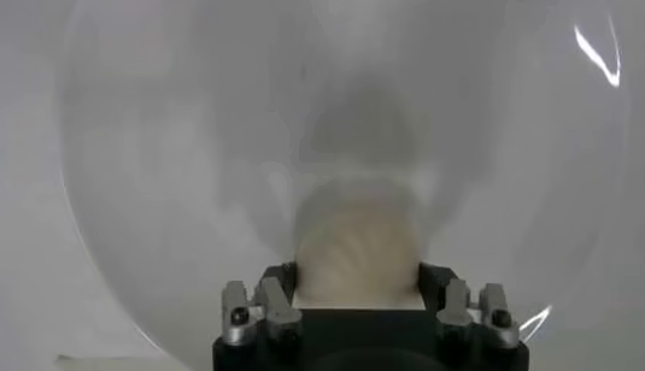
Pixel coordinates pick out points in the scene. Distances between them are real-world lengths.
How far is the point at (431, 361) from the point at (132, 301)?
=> ~6.8 inches
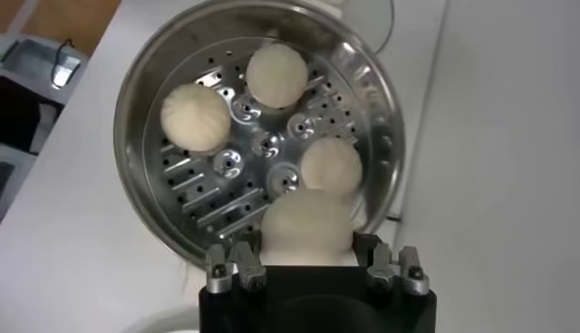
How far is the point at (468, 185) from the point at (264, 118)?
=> ~12.4 inches
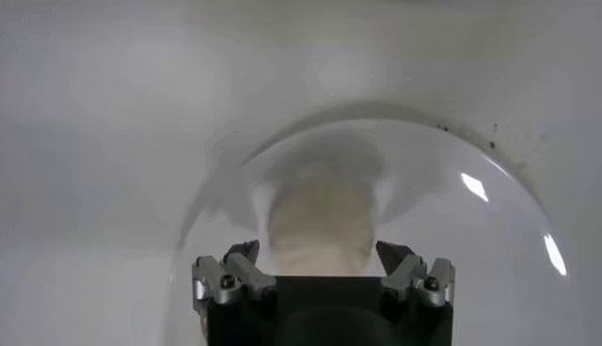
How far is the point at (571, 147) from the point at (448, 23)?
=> ~6.2 inches
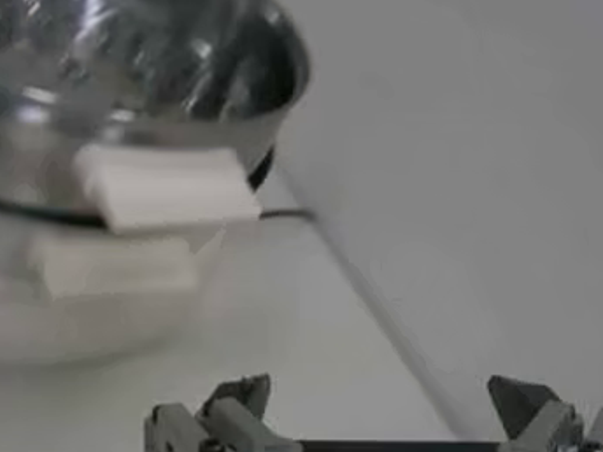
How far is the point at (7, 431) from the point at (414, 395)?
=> ~11.9 inches
